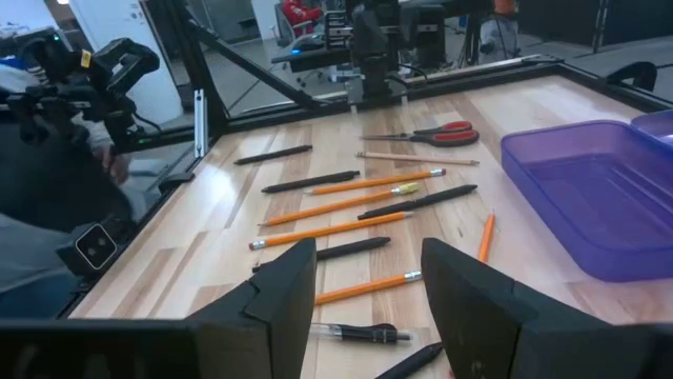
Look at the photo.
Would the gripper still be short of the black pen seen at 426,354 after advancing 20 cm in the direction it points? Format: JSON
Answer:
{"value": false}
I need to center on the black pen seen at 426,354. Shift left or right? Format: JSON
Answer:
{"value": "right"}
